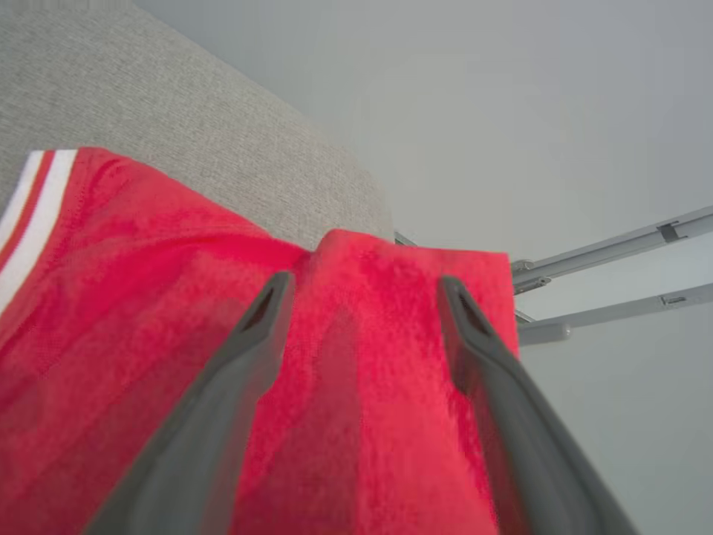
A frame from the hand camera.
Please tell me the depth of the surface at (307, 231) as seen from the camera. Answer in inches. 9.7 inches
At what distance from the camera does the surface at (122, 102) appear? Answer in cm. 18.7 centimeters
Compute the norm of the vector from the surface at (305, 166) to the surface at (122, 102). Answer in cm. 11.9 centimeters
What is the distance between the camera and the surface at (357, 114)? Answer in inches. 22.1 inches
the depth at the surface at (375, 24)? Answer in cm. 44.8 centimeters
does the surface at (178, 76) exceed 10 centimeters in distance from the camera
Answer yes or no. Yes
